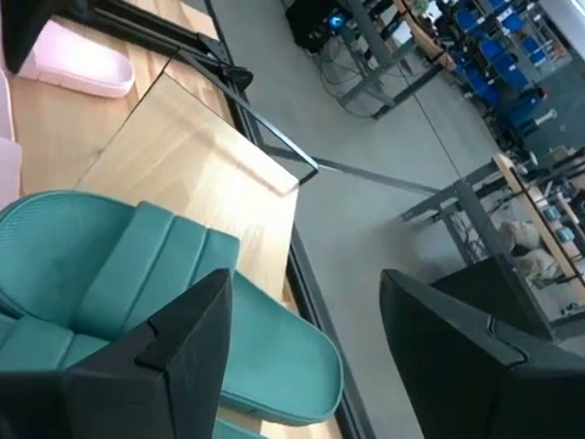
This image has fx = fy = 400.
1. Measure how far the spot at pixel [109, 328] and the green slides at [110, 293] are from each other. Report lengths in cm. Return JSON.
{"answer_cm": 1.9}
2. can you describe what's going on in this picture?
a camera near a black gripper is looking down at a light wooden table with teal-green slide sandals and some pink footwear on it. the view is tilted, and past the table edge there's a grey floor with other tables and blue chairs in the background.
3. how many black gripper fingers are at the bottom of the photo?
there are two.
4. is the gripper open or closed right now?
it's open, with a clear gap between the fingers.
